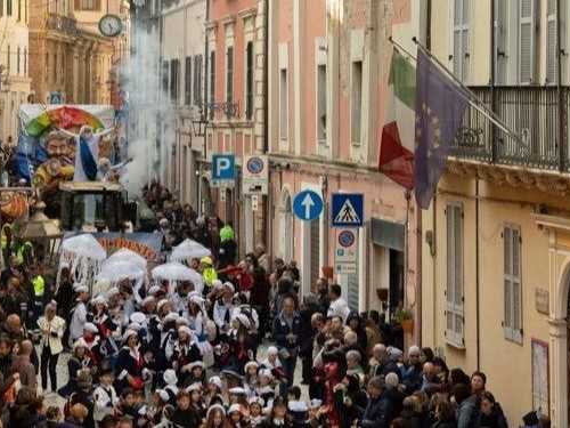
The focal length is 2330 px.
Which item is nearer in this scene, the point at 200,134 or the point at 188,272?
the point at 188,272

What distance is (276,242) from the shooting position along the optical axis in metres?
46.9

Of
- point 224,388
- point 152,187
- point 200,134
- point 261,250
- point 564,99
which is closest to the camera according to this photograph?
point 564,99

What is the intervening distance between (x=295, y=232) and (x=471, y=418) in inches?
838

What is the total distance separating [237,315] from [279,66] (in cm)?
1590

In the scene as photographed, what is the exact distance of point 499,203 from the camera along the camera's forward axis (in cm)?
2695

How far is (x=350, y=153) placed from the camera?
129 feet

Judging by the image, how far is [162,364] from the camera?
3074 centimetres

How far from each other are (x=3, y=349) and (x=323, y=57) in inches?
603

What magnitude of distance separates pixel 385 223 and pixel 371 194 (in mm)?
1872

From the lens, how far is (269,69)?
49.0 meters

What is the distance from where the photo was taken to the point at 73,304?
38.6 m

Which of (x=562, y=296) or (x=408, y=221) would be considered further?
(x=408, y=221)

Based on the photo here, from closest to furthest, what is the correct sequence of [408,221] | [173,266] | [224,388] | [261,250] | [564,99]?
[564,99]
[224,388]
[408,221]
[173,266]
[261,250]

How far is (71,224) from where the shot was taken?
57315 mm

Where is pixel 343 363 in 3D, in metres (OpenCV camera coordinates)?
(0.72, 1.82, 28.46)

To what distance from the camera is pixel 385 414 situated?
24.4 meters

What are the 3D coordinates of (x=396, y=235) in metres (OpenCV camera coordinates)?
(1.63, 0.32, 34.26)

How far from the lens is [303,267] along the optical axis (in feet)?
141

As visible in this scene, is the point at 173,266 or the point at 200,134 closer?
the point at 173,266

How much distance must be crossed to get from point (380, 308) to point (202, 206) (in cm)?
2821

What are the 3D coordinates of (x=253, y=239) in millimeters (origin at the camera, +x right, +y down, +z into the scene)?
(-674, 539, 50185)

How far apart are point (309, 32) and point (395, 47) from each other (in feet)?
51.5
